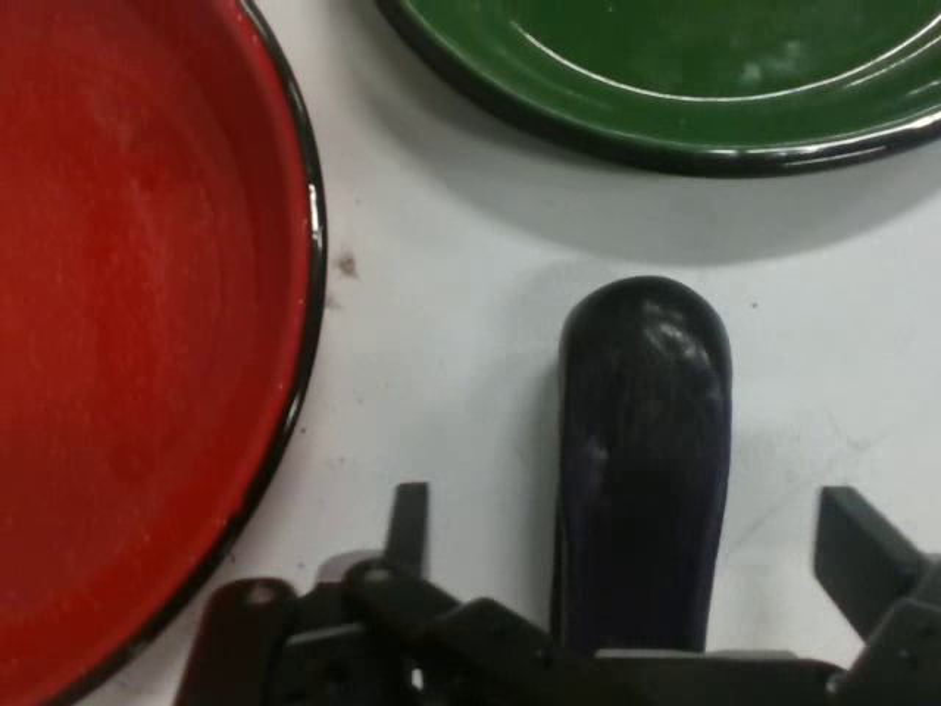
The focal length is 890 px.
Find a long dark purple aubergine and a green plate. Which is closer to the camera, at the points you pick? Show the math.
Long dark purple aubergine: pixel (644, 374), depth ≈ 19.5 cm
Green plate: pixel (694, 87), depth ≈ 24.5 cm
Compare the depths: 19.5 < 24.5
Closer: long dark purple aubergine
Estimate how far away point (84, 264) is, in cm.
25.5
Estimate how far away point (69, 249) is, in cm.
25.6
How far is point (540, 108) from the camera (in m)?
0.214
